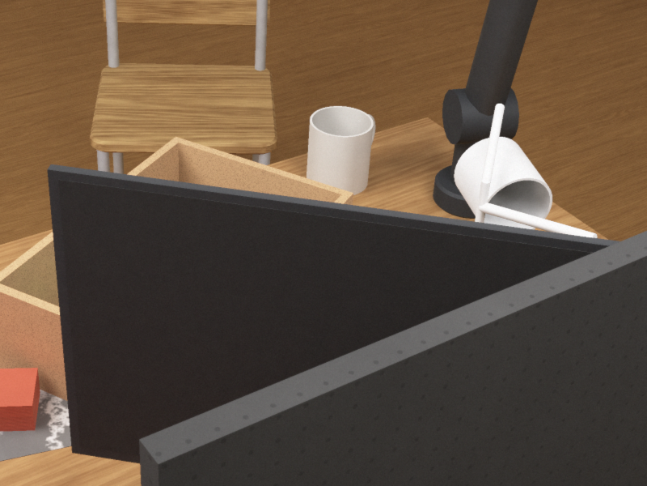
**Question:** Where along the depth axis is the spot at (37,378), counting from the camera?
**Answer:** ~1.27 metres

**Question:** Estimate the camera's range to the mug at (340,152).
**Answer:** ~1.62 metres

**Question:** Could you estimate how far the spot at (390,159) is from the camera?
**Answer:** ~1.75 metres

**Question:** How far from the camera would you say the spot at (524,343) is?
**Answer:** ~0.71 metres

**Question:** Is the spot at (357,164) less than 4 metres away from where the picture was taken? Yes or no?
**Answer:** yes

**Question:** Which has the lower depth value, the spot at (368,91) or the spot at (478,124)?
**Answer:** the spot at (478,124)

